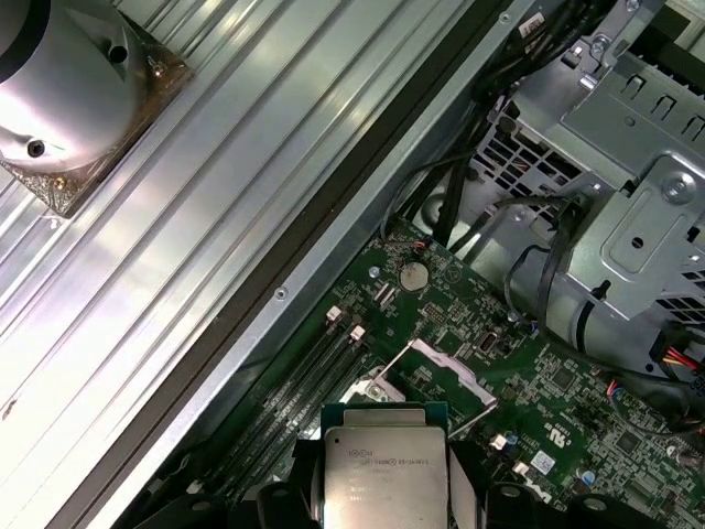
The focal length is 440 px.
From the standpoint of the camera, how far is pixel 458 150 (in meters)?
0.31

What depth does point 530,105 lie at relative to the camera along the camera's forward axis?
0.23 meters

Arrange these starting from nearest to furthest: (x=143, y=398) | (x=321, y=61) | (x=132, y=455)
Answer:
1. (x=132, y=455)
2. (x=143, y=398)
3. (x=321, y=61)

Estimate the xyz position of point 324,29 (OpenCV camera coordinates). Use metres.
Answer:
(-0.023, -0.200, 0.358)

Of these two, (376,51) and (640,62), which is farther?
(376,51)

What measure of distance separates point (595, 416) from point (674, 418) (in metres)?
0.05

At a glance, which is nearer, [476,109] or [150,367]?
[476,109]

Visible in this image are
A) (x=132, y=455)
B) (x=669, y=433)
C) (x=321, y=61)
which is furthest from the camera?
(x=321, y=61)

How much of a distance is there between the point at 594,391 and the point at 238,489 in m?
0.25

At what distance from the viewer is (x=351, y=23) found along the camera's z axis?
0.36 m

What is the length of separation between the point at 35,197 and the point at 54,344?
0.12m

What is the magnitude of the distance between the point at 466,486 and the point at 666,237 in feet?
0.60

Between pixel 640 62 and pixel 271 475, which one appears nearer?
pixel 640 62

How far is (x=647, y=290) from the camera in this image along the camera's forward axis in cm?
22.0

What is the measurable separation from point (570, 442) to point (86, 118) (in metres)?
0.41

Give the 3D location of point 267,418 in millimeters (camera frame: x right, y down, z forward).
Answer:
(-59, 101, 298)

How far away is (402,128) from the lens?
166mm

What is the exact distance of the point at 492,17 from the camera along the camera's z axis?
16.9 cm

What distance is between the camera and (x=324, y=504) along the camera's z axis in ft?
0.47

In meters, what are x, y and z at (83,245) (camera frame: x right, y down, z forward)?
(-0.218, -0.020, 0.349)

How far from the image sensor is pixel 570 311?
0.31 meters

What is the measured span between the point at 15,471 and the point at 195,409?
0.944 feet

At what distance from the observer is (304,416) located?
0.981ft
